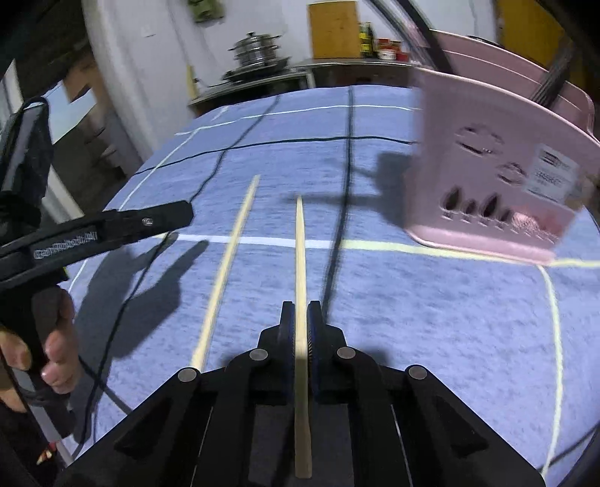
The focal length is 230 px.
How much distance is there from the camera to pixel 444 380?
8.4cm

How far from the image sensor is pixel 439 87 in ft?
0.219

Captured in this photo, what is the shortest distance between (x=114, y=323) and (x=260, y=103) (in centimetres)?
49.9

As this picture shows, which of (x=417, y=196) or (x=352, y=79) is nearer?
(x=417, y=196)

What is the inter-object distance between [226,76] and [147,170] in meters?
1.023

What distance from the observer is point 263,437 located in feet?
0.284

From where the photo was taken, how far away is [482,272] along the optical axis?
4.46 inches

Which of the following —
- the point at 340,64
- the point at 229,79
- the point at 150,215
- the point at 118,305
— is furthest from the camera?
the point at 229,79

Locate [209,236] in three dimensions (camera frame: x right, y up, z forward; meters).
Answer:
(-0.075, 0.013, 0.186)

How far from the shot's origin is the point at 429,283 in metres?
0.119

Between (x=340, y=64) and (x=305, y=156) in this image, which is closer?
(x=305, y=156)

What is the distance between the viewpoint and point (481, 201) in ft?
0.333

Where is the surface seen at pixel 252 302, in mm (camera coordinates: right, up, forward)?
(-28, -31, 138)

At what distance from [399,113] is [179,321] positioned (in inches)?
15.12

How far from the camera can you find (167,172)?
0.304 metres

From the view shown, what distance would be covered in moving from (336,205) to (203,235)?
0.115 meters

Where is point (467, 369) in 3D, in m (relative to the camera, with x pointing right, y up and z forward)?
(0.087, -0.060, 0.083)

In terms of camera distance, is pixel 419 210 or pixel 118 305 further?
pixel 118 305

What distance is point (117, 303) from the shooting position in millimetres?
160

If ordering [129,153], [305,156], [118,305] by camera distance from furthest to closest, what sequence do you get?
[129,153]
[305,156]
[118,305]

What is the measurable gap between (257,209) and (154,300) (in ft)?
0.379

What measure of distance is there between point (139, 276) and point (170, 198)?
0.373ft

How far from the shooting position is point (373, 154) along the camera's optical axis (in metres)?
0.213
